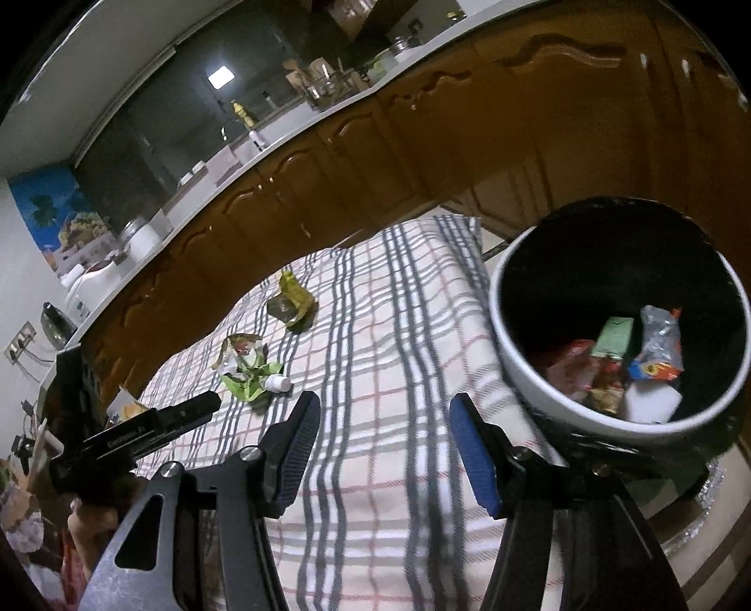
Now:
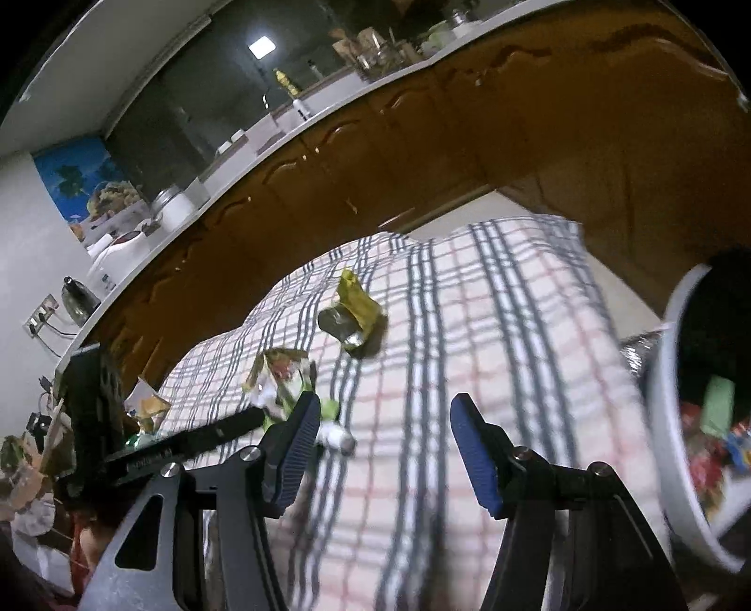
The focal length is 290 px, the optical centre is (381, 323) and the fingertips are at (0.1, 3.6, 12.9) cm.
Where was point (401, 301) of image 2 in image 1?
[328, 290]
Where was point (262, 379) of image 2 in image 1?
[226, 357]
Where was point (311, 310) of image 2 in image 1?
[264, 309]
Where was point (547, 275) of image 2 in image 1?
[429, 254]
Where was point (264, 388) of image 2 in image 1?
[228, 363]
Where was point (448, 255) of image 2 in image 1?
[364, 253]
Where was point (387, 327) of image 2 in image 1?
[318, 309]
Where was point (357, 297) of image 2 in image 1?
[295, 288]
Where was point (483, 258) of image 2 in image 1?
[388, 251]
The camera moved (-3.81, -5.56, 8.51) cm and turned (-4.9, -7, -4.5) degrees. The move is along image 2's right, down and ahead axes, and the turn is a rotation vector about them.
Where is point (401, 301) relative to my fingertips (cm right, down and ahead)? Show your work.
Match in image 1: (328, 290)
Lens distortion: small
Corrected for the turn = (328, 290) rotated by (4.9, 7, 4.5) degrees = (367, 263)
Disparity in y = 263 − 301 = -38 px
Pixels from centre = 263 − 323 = -60 px
Depth = (focal length × move down − pixels from centre × move ahead) / disparity = (290 × (-5.56) − (-60) × 8.51) / (-38) = (-1612.4 − (-510.6)) / (-38) = -1101.8 / (-38) = 29.0 cm
Right of the camera = (x − centre x) × depth / focal length = (401 − 381) × 29.0 / 290 = 2.0 cm
Down from the camera = (y − centre y) × depth / focal length = (301 − 323) × 29.0 / 290 = -2.2 cm
Offset = (right, down, depth) − fingertips = (2.0, -2.2, 29.0) − (0.1, 3.6, 12.9) = (1.9, -5.8, 16.1) cm
Between the fingers? no
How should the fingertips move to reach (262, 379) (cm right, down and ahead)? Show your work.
Match in image 1: (226, 357)
Lens distortion: large, but it has little effect on this depth
Corrected for the turn = (226, 357) rotated by (4.9, 7, 4.5) degrees = (268, 321)
Disparity in y = 321 − 379 = -58 px
Pixels from centre = 321 − 323 = -2 px
Depth = (focal length × move down − pixels from centre × move ahead) / disparity = (290 × (-5.56) − (-2) × 8.51) / (-58) = (-1612.4 − (-17.02)) / (-58) = -1595.38 / (-58) = 27.5 cm
Right of the camera ≈ -12.2 cm
Down from the camera ≈ 5.8 cm
Offset = (right, down, depth) − fingertips = (-12.2, 5.8, 27.5) − (0.1, 3.6, 12.9) = (-12.3, 2.2, 14.6) cm
Between the fingers? no
